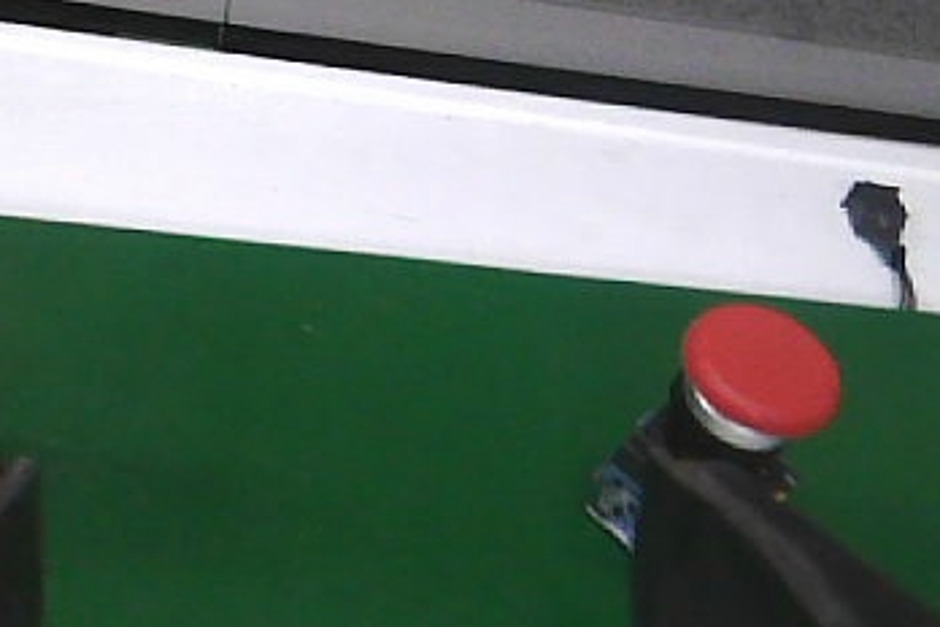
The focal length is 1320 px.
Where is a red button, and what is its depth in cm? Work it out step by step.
Position in the image: (765, 374)
Edges: (706, 313), (820, 428)
Apparent size = √((820 − 706)² + (428 − 313)²) = 162 px
Physical size ≈ 3.8 cm
Depth = focal length × physical size ÷ apparent size = 1320 × 3.8 ÷ 162 = 31.0 cm
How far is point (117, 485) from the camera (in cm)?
34.6
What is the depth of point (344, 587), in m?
0.337
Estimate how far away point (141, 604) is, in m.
0.324
